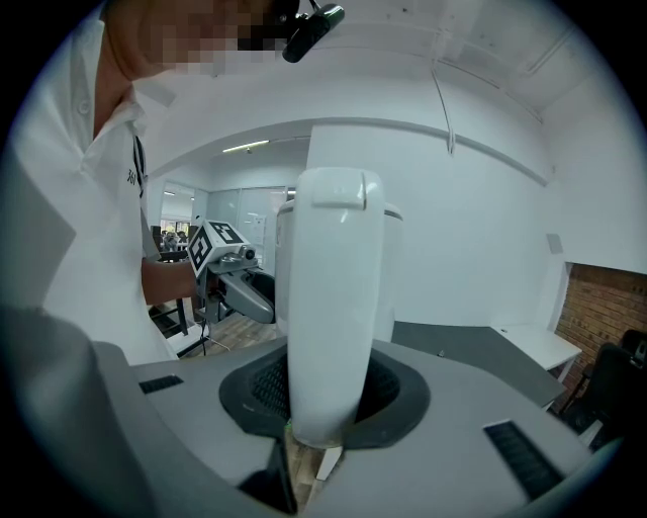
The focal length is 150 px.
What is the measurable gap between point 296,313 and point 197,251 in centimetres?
23.0

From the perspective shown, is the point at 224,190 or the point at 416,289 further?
the point at 224,190

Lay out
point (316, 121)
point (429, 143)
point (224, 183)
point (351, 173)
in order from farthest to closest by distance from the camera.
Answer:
point (224, 183) > point (316, 121) > point (429, 143) > point (351, 173)

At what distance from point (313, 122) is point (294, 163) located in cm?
213.4

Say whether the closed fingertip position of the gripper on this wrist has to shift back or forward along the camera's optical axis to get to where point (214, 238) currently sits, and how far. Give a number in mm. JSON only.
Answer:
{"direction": "forward", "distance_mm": 86}

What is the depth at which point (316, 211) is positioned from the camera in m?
0.06

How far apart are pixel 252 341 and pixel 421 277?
1.88 meters

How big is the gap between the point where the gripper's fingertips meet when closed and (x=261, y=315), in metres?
0.10

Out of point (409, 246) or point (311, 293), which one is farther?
point (409, 246)

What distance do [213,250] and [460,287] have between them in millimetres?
1311

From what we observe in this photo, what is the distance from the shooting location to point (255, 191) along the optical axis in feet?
10.37

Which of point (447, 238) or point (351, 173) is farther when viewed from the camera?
point (447, 238)

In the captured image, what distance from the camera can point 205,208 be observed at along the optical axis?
11.440 ft

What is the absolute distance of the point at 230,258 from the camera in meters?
0.21

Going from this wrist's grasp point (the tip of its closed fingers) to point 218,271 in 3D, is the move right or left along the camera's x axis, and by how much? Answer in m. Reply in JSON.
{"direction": "left", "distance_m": 0.148}

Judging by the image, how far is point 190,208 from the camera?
3.12 m

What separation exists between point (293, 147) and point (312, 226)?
360.2 cm

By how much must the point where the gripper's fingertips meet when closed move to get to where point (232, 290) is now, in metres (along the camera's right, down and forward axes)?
(-0.121, -0.012, 0.075)

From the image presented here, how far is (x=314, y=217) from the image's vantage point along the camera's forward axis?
6.0 cm

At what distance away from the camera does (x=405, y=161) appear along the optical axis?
2.780 feet

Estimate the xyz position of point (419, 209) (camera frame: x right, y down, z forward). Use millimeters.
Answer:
(594, -328, 872)

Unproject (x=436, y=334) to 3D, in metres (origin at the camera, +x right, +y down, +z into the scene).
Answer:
(0.706, 0.481, 0.805)

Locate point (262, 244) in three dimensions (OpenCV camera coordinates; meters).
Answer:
(-1.479, -0.366, 3.273)

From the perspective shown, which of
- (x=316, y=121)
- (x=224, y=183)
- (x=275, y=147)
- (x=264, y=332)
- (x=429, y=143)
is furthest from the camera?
(x=224, y=183)

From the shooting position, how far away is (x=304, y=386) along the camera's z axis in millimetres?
66

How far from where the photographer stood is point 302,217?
61 mm

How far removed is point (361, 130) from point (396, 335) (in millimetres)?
1395
